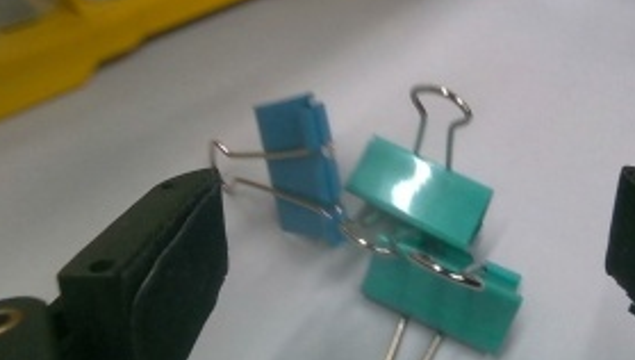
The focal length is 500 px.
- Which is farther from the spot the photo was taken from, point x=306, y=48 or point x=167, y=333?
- Point x=306, y=48 is the more distant one.
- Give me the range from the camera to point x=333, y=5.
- It's about 27.2 cm away.
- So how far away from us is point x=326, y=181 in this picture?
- I'd estimate 14.5 cm.
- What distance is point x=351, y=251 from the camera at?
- The camera is 16.2 cm from point x=351, y=251.
